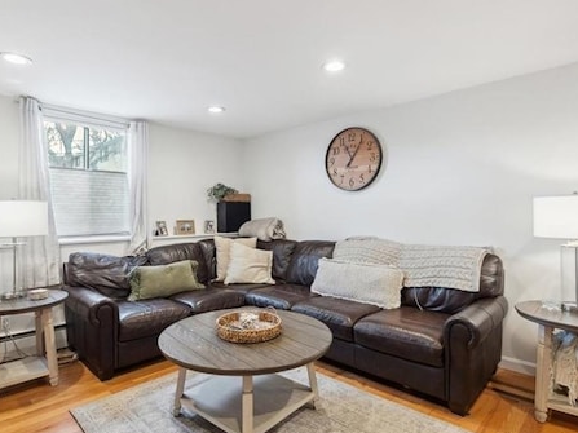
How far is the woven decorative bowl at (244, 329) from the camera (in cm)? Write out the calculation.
Endpoints: (215, 327), (282, 327)
Actual span ≈ 39.6 cm
Span in the image = 282 − 215 = 67 px
Focal length ≈ 350 px
Distance from the camera = focal length × actual span ÷ span in the image = 350 × 39.6 ÷ 67 = 206.9 cm
